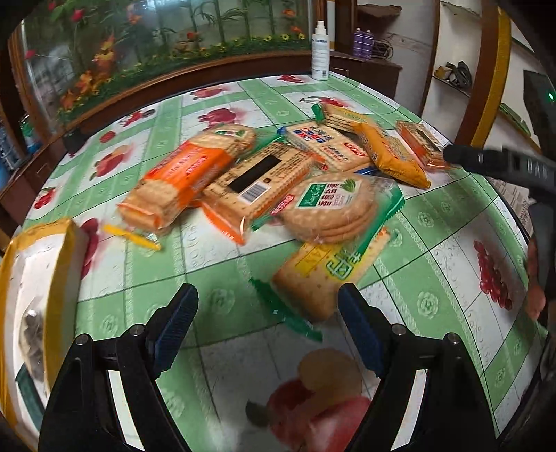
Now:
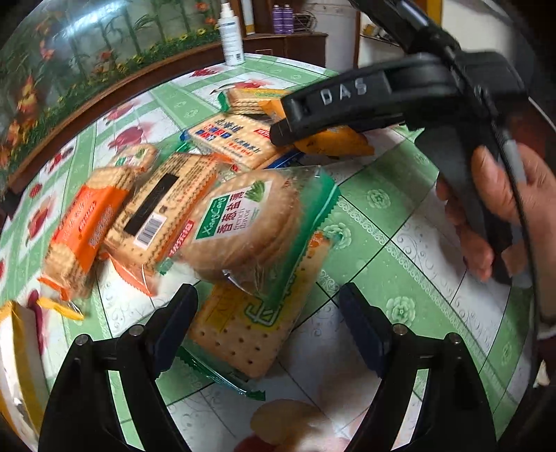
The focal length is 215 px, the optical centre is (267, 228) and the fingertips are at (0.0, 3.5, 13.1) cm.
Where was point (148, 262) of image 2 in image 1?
[248, 215]
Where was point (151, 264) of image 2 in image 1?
[250, 218]
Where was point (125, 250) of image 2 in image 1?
[226, 201]
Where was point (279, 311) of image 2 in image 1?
[350, 271]
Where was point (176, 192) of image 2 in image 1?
[279, 171]
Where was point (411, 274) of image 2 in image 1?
[439, 280]
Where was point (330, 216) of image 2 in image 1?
[389, 222]
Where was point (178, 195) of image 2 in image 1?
[281, 173]
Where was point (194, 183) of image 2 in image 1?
[294, 169]
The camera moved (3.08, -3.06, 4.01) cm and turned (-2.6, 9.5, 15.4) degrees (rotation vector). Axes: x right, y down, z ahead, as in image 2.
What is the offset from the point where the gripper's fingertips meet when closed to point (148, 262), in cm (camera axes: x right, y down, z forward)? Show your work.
Match in image 1: (248, 215)
Lens distortion: too large to triangulate
Depth by eye ≈ 11.8 cm
Right of the camera ≈ -7.4 cm
Down from the camera ≈ 2.1 cm
Offset = (right, down, depth) − fingertips = (-7.4, 2.1, 11.8) − (0.0, 3.5, 13.1) = (-7.4, -1.4, -1.3) cm
Would the fingertips close on that exact spot? no
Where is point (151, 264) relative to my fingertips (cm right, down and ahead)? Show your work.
Match in image 1: (250, 218)
Lens distortion: too large to triangulate
Depth by eye ≈ 12.0 cm
Right of the camera ≈ -7.3 cm
Down from the camera ≈ 2.3 cm
Offset = (right, down, depth) − fingertips = (-7.3, 2.3, 12.0) − (0.0, 3.5, 13.1) = (-7.3, -1.2, -1.1) cm
Would the fingertips close on that exact spot? no
